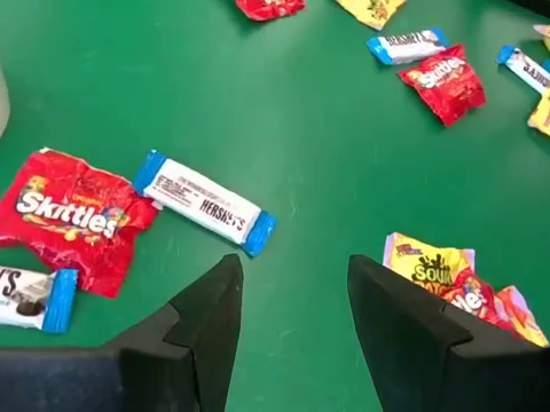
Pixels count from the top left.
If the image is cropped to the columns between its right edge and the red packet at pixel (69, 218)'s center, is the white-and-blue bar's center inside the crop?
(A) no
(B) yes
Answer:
(B)
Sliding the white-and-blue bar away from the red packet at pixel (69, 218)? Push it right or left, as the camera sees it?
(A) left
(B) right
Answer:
(B)
